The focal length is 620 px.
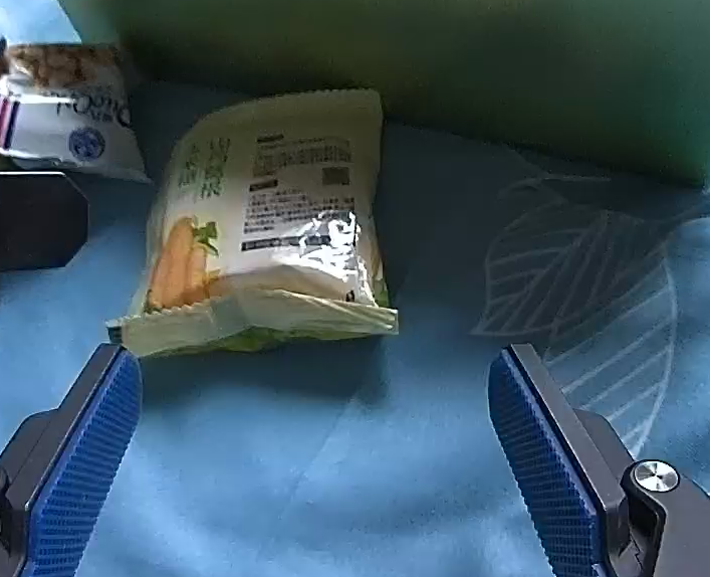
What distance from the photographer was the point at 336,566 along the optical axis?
0.443ft

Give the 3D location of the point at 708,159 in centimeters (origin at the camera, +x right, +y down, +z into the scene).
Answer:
(10.4, -3.3, 15.7)

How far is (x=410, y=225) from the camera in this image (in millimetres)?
184

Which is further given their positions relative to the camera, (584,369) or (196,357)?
(196,357)

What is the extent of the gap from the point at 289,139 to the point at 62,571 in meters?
0.148

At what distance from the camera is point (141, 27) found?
227 mm

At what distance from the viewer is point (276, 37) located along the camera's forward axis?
199 millimetres

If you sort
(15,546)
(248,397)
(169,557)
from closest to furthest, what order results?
(15,546)
(169,557)
(248,397)

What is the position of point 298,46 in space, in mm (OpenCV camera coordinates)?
(-19, -81, 198)

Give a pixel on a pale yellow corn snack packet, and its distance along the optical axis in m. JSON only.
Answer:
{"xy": [267, 216], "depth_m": 0.171}

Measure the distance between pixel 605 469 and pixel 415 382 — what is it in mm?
76

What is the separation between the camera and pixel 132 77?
24.9 centimetres

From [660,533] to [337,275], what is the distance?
10.3 cm

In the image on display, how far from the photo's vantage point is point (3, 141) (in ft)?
0.619

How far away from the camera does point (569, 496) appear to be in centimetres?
8.3

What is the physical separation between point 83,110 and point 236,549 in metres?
0.164

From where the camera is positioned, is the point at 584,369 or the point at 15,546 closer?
the point at 15,546

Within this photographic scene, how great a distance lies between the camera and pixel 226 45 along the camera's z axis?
0.214 metres

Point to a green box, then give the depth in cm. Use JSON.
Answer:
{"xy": [404, 26], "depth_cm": 17.0}
